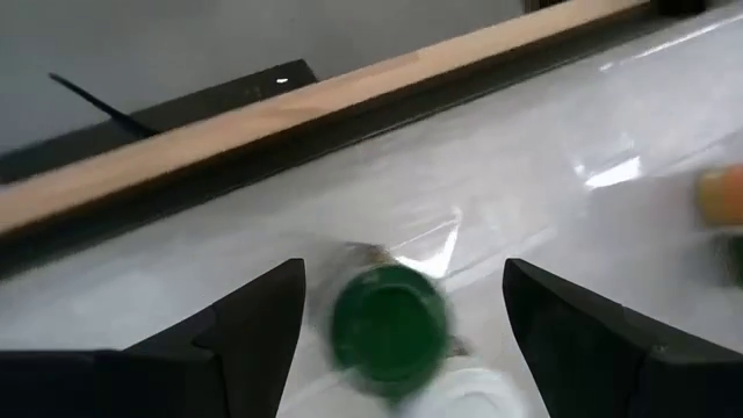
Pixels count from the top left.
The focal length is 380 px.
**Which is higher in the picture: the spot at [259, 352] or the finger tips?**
The finger tips.

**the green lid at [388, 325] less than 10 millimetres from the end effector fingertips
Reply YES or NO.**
NO.

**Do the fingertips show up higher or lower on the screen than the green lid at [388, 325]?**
Higher.

